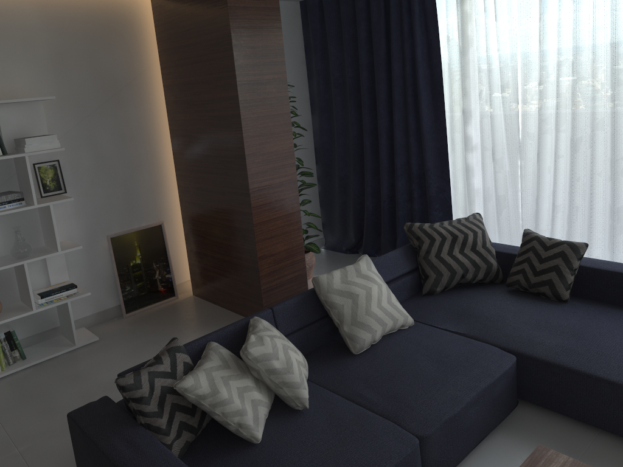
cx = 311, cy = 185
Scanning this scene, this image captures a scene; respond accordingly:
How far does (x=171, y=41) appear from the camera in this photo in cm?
419

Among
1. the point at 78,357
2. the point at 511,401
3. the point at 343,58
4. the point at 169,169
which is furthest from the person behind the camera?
the point at 343,58

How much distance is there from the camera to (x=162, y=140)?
4591 mm

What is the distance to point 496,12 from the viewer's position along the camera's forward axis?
13.0 feet

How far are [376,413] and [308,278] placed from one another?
2.55 metres

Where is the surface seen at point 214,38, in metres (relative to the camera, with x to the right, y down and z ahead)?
(-0.68, -1.03, 3.77)

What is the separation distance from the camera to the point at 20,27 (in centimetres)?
379

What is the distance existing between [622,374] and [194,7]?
11.2ft

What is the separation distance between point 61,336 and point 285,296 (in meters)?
1.73

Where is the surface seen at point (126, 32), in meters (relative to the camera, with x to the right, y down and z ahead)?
(-1.49, -1.23, 4.32)

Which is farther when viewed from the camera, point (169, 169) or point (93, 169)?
point (169, 169)

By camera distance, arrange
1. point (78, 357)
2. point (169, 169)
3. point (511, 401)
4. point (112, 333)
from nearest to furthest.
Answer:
1. point (511, 401)
2. point (78, 357)
3. point (112, 333)
4. point (169, 169)

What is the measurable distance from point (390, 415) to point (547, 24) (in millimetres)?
2847

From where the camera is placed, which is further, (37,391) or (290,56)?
(290,56)

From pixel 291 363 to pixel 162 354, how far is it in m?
0.57

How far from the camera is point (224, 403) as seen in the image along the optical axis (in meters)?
2.17

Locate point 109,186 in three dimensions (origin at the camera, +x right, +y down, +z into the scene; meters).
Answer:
(-1.62, 0.01, 4.31)

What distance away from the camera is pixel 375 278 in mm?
3050

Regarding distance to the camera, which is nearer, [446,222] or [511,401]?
[511,401]

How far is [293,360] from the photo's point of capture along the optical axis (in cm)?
245

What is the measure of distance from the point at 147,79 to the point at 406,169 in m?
2.37

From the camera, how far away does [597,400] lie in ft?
8.13

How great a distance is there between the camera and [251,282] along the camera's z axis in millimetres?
4031
